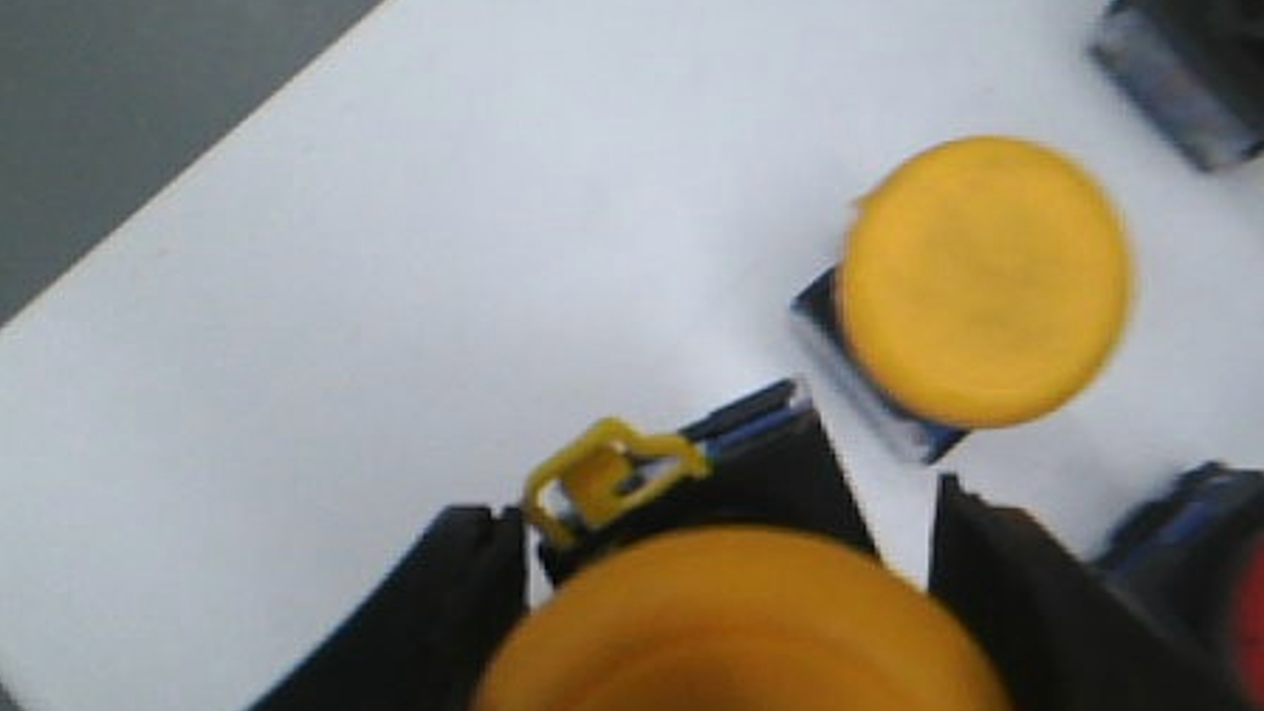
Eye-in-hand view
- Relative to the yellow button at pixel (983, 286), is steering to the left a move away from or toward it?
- away from
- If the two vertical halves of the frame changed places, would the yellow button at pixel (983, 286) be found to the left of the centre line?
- yes
